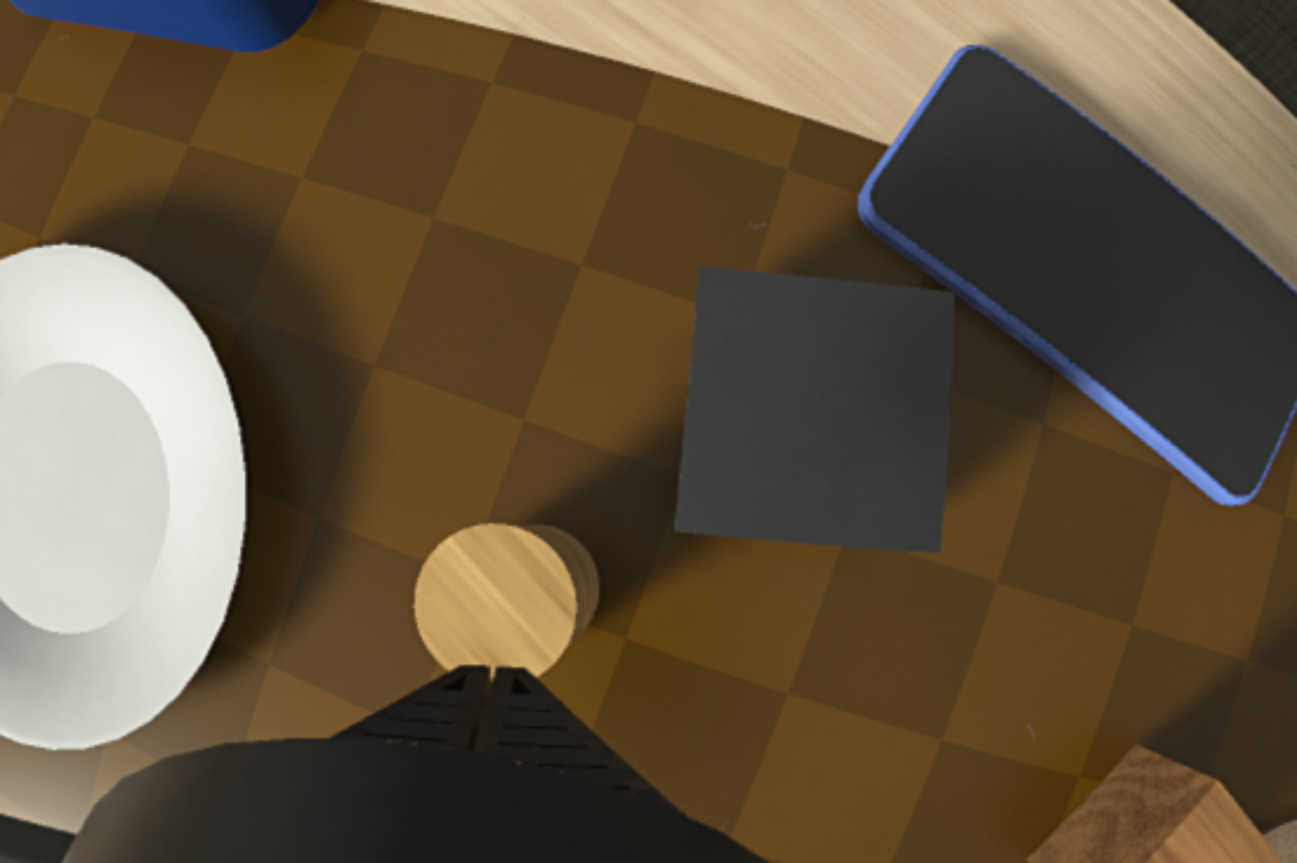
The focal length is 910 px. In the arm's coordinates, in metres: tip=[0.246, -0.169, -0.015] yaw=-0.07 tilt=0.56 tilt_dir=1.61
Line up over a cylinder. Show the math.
Cylinder: pixel (505, 597)
Where the gripper would land: (538, 643)
Gap right in the picture ~ -0.007 m
Gap up in the picture ~ 0.009 m
Picture right, in the arm's axes = (cos(yaw), sin(yaw)) = (cos(-0.07), sin(-0.07)) = (0.998, -0.070)
Picture up, in the arm's axes = (-sin(yaw), cos(yaw)) = (0.070, 0.998)
Move = gap right * picture right + gap up * picture up = -0.007 * (0.998, -0.070) + 0.009 * (0.070, 0.998) = (-0.006, 0.009) m
New position = tip + move = (0.246, -0.169) + (-0.006, 0.009) = (0.240, -0.160) m
Distance to move = sqrt((-0.006)**2 + 0.009**2) = 0.011 m
Already lined up (within 0.02 m)? 0.011 < 0.02, so yes
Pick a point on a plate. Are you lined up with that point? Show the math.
Plate: pixel (60, 496)
Where the gripper would land: (538, 643)
Gap right in the picture ~ -0.154 m
Gap up in the picture ~ 0.023 m
Picture right, in the arm's axes = (cos(yaw), sin(yaw)) = (cos(-0.07), sin(-0.07)) = (0.998, -0.070)
Picture up, in the arm's axes = (-sin(yaw), cos(yaw)) = (0.070, 0.998)
Move = gap right * picture right + gap up * picture up = -0.154 * (0.998, -0.070) + 0.023 * (0.070, 0.998) = (-0.152, 0.034) m
New position = tip + move = (0.246, -0.169) + (-0.152, 0.034) = (0.094, -0.135) m
Distance to move = sqrt((-0.152)**2 + 0.034**2) = 0.156 m
Lined up (within 0.02 m)? 0.156 >= 0.02, so no
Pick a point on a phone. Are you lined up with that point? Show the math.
Phone: pixel (1097, 269)
Where the gripper would land: (538, 643)
Gap right in the picture ~ 0.141 m
Gap up in the picture ~ 0.089 m
Picture right, in the arm's axes = (cos(yaw), sin(yaw)) = (cos(-0.07), sin(-0.07)) = (0.998, -0.070)
Picture up, in the arm's axes = (-sin(yaw), cos(yaw)) = (0.070, 0.998)
Move = gap right * picture right + gap up * picture up = 0.141 * (0.998, -0.070) + 0.089 * (0.070, 0.998) = (0.147, 0.079) m
New position = tip + move = (0.246, -0.169) + (0.147, 0.079) = (0.393, -0.090) m
Distance to move = sqrt(0.147**2 + 0.079**2) = 0.167 m
Lined up (within 0.02 m)? 0.167 >= 0.02, so no
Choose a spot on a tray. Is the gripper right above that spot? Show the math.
Tray: pixel (194, 10)
Where the gripper would land: (538, 643)
Gap right in the picture ~ -0.114 m
Gap up in the picture ~ 0.165 m
Picture right, in the arm's axes = (cos(yaw), sin(yaw)) = (cos(-0.07), sin(-0.07)) = (0.998, -0.070)
Picture up, in the arm's axes = (-sin(yaw), cos(yaw)) = (0.070, 0.998)
Move = gap right * picture right + gap up * picture up = -0.114 * (0.998, -0.070) + 0.165 * (0.070, 0.998) = (-0.102, 0.173) m
New position = tip + move = (0.246, -0.169) + (-0.102, 0.173) = (0.144, 0.004) m
Distance to move = sqrt((-0.102)**2 + 0.173**2) = 0.201 m
Lined up (within 0.02 m)? 0.201 >= 0.02, so no
